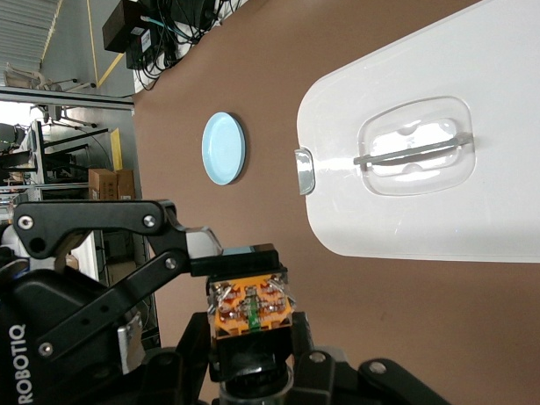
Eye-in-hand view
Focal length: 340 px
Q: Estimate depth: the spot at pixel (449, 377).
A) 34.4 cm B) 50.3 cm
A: B)
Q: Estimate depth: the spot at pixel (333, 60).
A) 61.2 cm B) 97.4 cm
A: A)
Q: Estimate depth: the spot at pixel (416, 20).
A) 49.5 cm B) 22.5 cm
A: A)
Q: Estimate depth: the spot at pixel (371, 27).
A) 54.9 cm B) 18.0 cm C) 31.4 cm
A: A)
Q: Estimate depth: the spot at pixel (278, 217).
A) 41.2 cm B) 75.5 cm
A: B)
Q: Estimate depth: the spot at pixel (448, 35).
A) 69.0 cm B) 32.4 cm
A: B)
